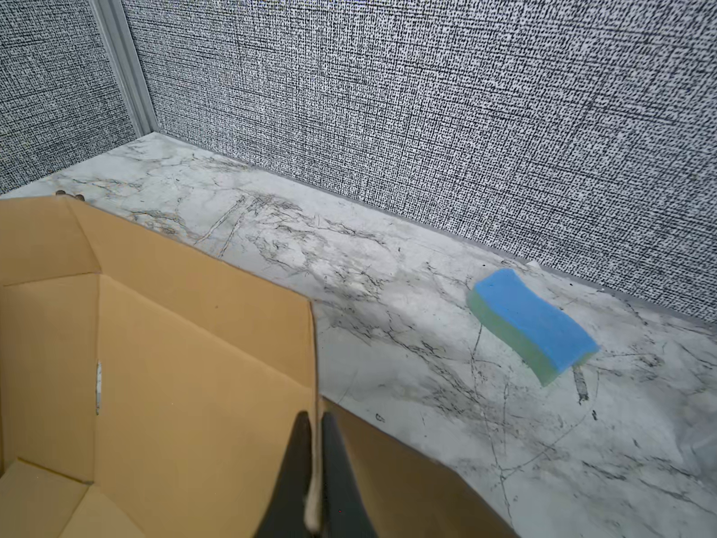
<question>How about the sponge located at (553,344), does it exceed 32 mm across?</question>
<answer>yes</answer>
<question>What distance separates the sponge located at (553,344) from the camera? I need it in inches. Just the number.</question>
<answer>11.4</answer>
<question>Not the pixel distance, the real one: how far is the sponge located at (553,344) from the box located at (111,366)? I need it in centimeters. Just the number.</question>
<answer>37.3</answer>
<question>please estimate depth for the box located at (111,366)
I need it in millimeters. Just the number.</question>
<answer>195</answer>
